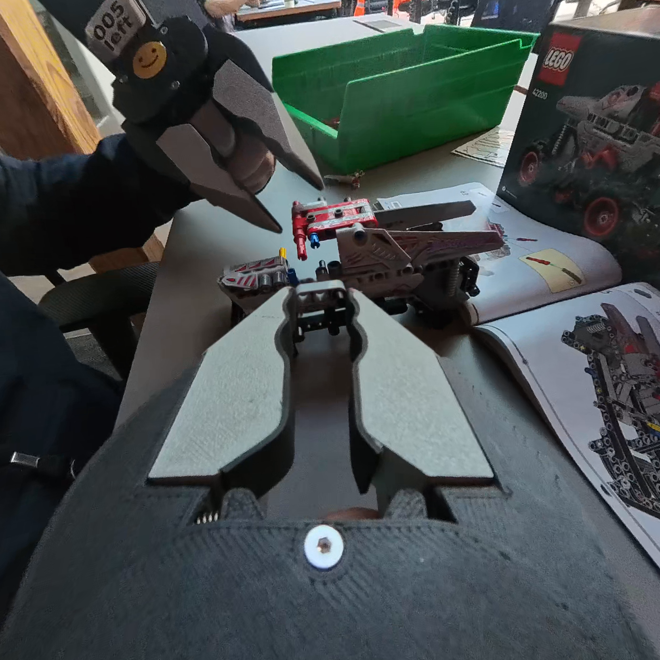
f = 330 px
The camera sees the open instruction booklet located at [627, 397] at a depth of 193 mm.
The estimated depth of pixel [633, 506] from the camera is 161 mm.
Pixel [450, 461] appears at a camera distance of 68 mm.
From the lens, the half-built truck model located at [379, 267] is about 183 mm away.
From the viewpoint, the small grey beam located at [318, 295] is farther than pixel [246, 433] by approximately 75 mm.
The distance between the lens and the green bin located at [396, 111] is 380 mm.
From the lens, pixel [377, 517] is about 167 mm away.
